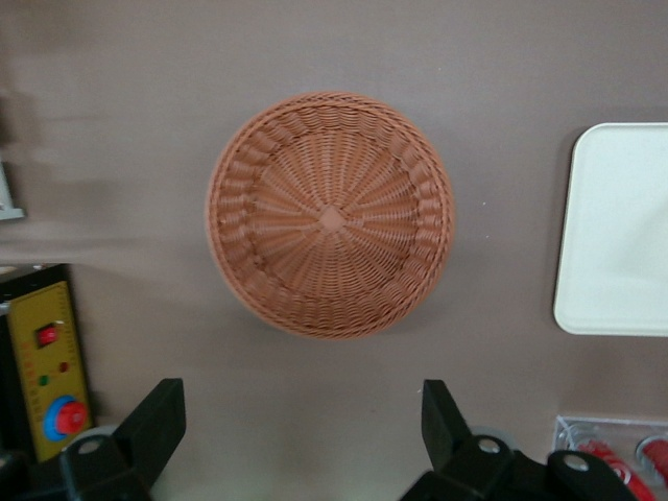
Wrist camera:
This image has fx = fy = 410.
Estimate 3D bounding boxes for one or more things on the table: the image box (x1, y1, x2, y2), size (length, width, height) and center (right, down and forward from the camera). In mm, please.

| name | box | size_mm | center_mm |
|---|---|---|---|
| round wicker basket | [207, 92, 454, 339] | [282, 282, 59] | [-5, -39, 504] |

